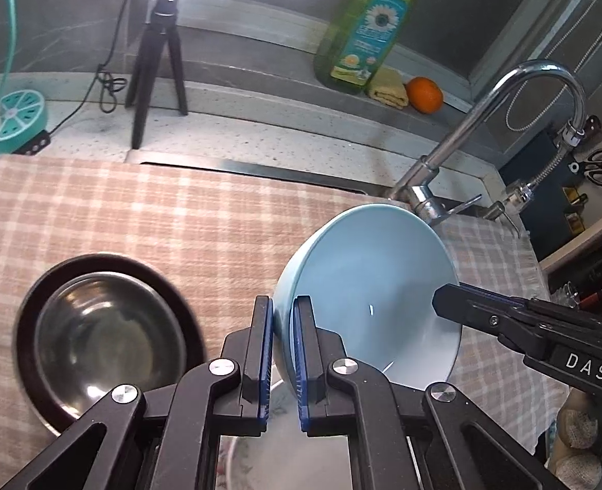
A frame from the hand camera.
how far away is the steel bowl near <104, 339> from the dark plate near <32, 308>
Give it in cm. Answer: 6.0 centimetres.
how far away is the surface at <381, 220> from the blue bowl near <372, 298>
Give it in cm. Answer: 4.5 centimetres.
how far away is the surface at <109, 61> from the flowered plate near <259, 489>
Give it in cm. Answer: 53.3 centimetres.
